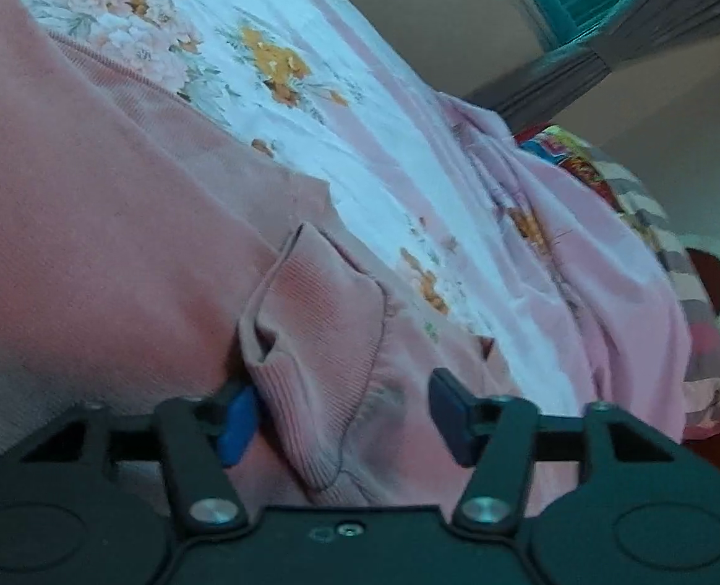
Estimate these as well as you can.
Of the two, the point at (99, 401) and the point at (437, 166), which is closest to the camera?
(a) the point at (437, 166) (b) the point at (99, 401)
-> (b)
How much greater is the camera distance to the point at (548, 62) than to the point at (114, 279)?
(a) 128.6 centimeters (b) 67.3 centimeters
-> (a)
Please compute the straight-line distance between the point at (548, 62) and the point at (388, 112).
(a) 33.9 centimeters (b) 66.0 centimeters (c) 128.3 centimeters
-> (c)
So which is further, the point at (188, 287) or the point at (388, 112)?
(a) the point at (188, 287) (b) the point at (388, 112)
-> (b)
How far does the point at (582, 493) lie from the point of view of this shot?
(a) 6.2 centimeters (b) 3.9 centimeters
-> (a)
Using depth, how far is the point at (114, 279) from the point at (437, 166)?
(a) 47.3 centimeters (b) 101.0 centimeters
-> (a)
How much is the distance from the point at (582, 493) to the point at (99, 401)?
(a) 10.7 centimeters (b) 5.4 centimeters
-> (a)
